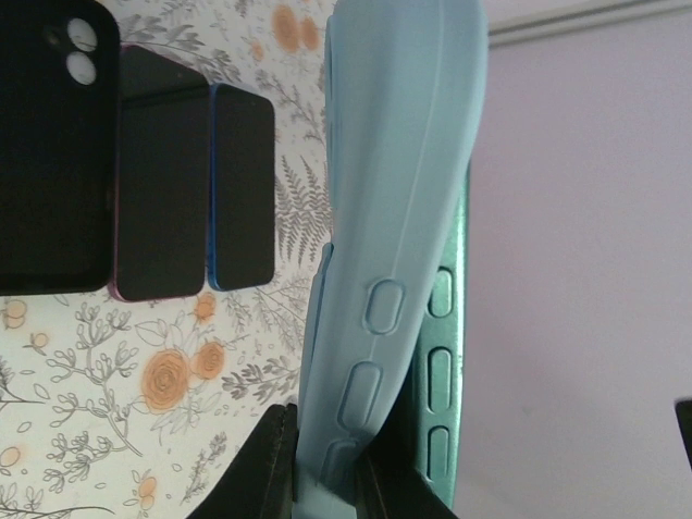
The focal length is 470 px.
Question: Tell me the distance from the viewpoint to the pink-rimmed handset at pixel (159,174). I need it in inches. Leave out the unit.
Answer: 10.9

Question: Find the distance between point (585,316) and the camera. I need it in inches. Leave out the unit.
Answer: 27.5

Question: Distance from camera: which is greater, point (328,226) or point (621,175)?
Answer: point (621,175)

